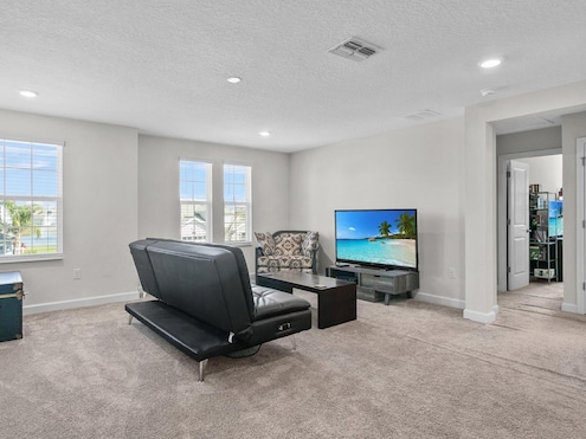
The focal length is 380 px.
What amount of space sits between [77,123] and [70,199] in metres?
0.96

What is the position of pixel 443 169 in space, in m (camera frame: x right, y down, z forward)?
(1.95, -0.65, 5.02)

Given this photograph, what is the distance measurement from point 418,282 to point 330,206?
6.55ft

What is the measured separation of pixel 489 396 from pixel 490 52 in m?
2.43

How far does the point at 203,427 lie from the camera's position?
6.70 ft

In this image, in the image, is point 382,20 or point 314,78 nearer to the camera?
point 382,20

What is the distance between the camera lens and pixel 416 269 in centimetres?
496

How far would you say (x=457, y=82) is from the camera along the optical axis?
3.51 m

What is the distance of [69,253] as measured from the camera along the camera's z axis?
4.51 metres

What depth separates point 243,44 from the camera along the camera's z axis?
2.65 meters

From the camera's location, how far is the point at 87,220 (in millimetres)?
4628

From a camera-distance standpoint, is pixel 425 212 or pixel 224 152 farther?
pixel 224 152

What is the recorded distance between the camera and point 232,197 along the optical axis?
6489 millimetres

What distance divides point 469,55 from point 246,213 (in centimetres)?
447

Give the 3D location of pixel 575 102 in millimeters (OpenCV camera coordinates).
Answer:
(2557, -1064, 3554)

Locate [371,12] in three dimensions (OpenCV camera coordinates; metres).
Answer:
(0.46, -1.24, 2.28)

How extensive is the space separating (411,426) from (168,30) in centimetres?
281

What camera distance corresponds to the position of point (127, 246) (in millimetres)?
4955

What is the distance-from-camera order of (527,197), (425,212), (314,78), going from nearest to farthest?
(314,78), (425,212), (527,197)

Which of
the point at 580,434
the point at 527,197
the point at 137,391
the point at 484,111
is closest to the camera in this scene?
the point at 580,434

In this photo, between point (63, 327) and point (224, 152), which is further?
point (224, 152)

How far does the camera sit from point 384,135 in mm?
5654

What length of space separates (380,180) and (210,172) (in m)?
2.73
